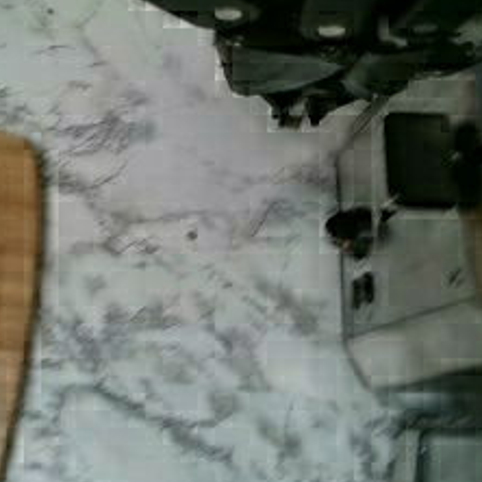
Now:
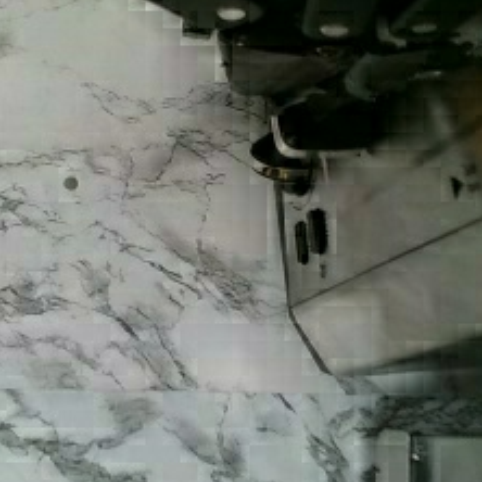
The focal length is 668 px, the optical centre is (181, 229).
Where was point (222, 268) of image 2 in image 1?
[295, 305]
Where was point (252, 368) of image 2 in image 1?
[314, 380]
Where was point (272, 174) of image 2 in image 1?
[338, 243]
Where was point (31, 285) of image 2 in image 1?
[160, 308]
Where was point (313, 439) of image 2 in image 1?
[353, 436]
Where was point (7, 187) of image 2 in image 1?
[148, 237]
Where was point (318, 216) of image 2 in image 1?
[368, 277]
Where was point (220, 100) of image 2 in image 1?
[303, 178]
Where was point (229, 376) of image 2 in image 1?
[296, 384]
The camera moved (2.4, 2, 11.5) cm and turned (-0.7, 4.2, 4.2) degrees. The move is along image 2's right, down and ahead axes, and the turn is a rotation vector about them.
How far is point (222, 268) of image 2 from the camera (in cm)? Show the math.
Match in image 1: (295, 305)
Lens distortion: small
Corrected for the turn = (295, 305) rotated by (0.7, -4.2, -4.2) degrees = (250, 289)
Parallax in x = 250 - 222 = 28 px
Pixels from centre = 250 - 181 = 69 px
Depth = (focal length * move right - pixels from centre * move ahead) / parallax = (668 * 2.4 - 69 * 11.5) / 28 = (1603.2 - 793.5) / 28 = 809.7 / 28 = 28.9 cm
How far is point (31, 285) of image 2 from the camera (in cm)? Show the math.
Match in image 1: (160, 308)
Lens distortion: small
Corrected for the turn = (160, 308) rotated by (0.7, -4.2, -4.2) degrees = (116, 303)
Parallax in x = 116 - 31 = 85 px
Pixels from centre = 116 - 181 = -65 px
Depth = (focal length * move right - pixels from centre * move ahead) / parallax = (668 * 2.4 - (-65) * 11.5) / 85 = (1603.2 - (-747.5)) / 85 = 2350.7 / 85 = 27.7 cm
